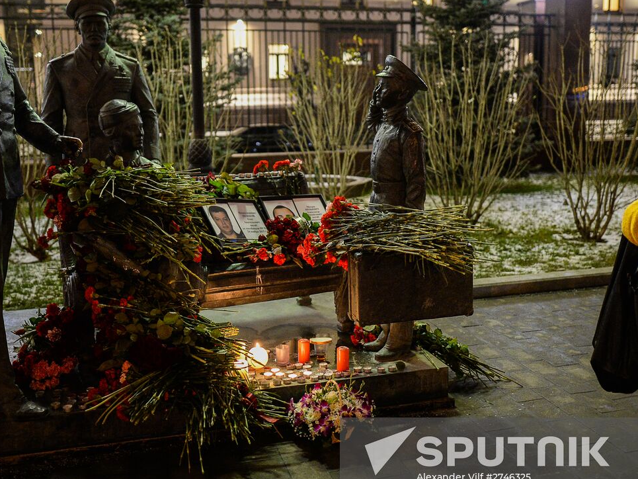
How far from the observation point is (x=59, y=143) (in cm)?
427

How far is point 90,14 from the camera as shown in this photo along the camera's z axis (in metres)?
4.70

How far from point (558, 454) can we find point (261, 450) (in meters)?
1.71

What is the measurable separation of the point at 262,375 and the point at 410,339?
1.07 meters

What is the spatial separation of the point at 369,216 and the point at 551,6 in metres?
15.8

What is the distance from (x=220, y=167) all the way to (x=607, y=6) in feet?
82.1

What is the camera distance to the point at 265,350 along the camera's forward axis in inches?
192

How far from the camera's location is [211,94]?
12.0 m

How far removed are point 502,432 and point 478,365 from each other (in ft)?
2.89

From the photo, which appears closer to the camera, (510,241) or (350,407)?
(350,407)

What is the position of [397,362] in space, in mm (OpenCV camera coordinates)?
(515, 811, 4597)

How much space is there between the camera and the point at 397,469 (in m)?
3.83

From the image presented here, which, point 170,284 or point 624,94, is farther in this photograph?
point 624,94

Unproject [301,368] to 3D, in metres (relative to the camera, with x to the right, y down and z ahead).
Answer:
(-0.12, 0.87, 4.66)

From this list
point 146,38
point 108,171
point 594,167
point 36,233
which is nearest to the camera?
point 108,171

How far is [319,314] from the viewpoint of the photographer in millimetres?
6107

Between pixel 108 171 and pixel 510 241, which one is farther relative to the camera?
pixel 510 241

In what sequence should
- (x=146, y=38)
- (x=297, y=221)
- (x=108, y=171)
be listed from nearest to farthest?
(x=108, y=171) < (x=297, y=221) < (x=146, y=38)

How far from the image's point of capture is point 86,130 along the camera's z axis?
492 centimetres

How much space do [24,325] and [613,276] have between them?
4135mm

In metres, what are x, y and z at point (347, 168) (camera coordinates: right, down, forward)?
(0.45, -1.12, 10.93)

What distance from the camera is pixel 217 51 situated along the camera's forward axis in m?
22.0

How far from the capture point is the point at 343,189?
11.0m
